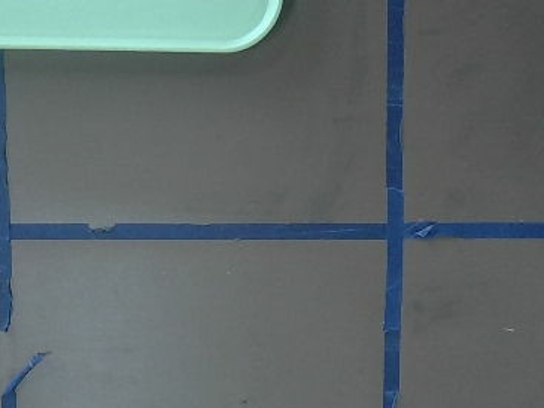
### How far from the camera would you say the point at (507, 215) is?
Approx. 41.9 cm.

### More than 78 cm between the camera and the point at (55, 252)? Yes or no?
No.

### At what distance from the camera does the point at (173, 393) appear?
Approx. 43.5 cm.

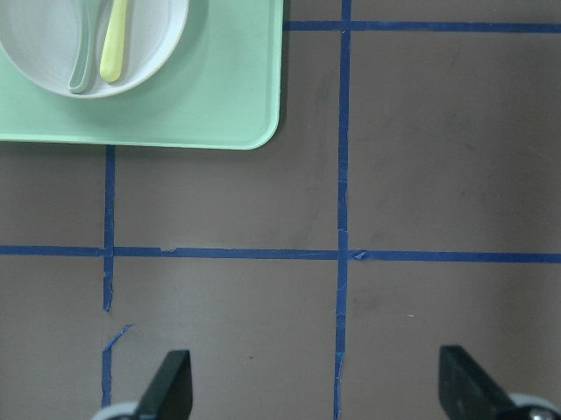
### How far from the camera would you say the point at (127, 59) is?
Approx. 41.8 cm.

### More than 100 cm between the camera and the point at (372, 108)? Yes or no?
No.

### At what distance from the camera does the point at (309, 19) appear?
Approx. 41.9 cm.

